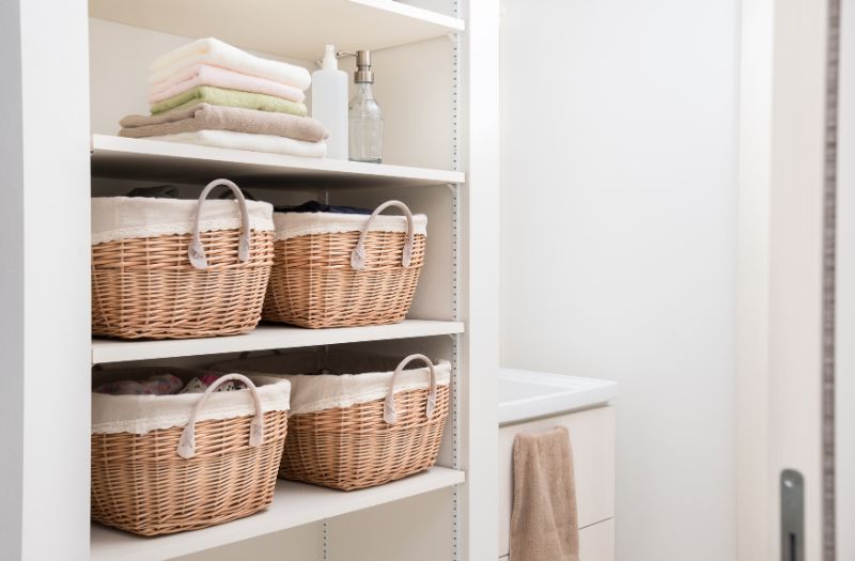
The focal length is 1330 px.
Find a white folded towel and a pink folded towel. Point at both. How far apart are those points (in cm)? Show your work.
White folded towel: pixel (246, 141), depth ≈ 199.6 cm
Pink folded towel: pixel (220, 81), depth ≈ 199.0 cm
Difference across the image ≈ 9.6 cm
Depth difference = 199.6 − 199.0 = 0.6 cm
Straight-line distance = √(difference across the image² + depth difference²) = √(9.6² + 0.6²) = 9.6 cm
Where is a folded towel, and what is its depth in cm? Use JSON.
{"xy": [223, 123], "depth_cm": 196.0}
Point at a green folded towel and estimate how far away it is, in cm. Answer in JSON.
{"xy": [229, 100], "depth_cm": 199.5}
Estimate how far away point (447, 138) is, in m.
2.342
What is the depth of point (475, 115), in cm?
230.1
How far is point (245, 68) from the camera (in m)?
2.009
